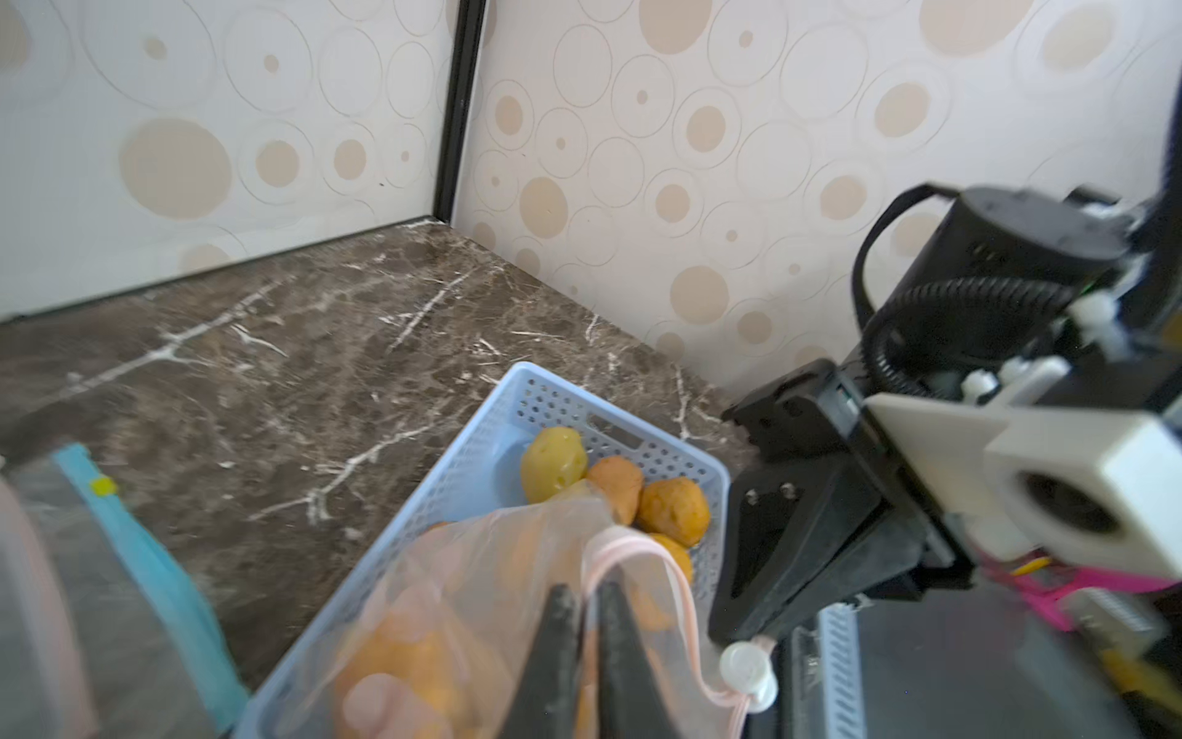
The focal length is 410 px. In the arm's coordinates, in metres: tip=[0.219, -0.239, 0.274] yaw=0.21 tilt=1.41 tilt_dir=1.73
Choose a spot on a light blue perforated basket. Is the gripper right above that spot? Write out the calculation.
Light blue perforated basket: pixel (531, 401)
Spot straight below the gripper: below the image
Error right in the image ≈ 0.008 m
Error up in the image ≈ 0.309 m
Image right, in the arm's axes = (cos(yaw), sin(yaw)) = (cos(0.21), sin(0.21)) = (0.978, 0.208)
Image up, in the arm's axes = (-sin(yaw), cos(yaw)) = (-0.208, 0.978)
Move = error right * image right + error up * image up = 0.008 * (0.978, 0.208) + 0.309 * (-0.208, 0.978) = (-0.056, 0.304) m
Target = tip + move = (0.219, -0.239) + (-0.056, 0.304) = (0.163, 0.065) m
Length of the move = sqrt((-0.056)^2 + 0.304^2) = 0.309 m
Lined up (within 0.02 m)? 0.309 >= 0.02, so no
